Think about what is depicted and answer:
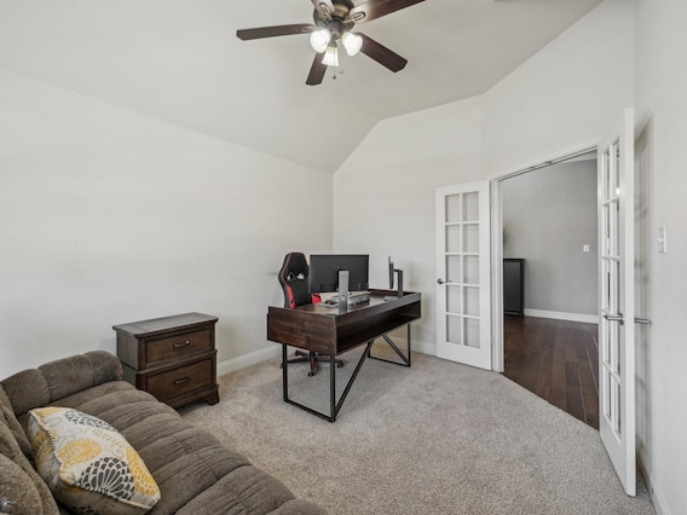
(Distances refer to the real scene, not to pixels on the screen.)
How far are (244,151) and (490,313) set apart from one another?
3.24m

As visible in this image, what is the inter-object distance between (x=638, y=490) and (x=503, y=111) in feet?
10.4

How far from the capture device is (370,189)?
180 inches

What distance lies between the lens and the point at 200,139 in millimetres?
3179

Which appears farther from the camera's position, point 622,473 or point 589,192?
point 589,192

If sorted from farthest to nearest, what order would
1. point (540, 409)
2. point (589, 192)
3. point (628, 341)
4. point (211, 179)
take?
point (589, 192)
point (211, 179)
point (540, 409)
point (628, 341)

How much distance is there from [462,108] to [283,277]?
283 cm

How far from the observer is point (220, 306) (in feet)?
11.1

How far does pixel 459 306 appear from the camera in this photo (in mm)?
3857

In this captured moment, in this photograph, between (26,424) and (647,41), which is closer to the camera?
(26,424)

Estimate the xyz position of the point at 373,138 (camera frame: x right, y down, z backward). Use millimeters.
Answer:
(404, -1663, -4536)

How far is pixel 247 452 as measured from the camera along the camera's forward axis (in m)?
2.08

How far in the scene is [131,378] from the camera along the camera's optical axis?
93.5 inches

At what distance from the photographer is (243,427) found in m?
2.39

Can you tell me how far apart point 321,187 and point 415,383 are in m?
2.89

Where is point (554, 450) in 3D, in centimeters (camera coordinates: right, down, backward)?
(137, 126, -216)

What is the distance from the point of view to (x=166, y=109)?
280 cm

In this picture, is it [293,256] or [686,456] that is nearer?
[686,456]

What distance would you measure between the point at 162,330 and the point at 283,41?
99.1 inches

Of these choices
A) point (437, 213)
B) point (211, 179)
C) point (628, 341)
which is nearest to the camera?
point (628, 341)

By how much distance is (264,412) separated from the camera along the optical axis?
2604 millimetres

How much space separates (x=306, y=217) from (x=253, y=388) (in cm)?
231

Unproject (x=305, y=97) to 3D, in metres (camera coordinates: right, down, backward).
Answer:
(-0.41, -1.69, -3.40)
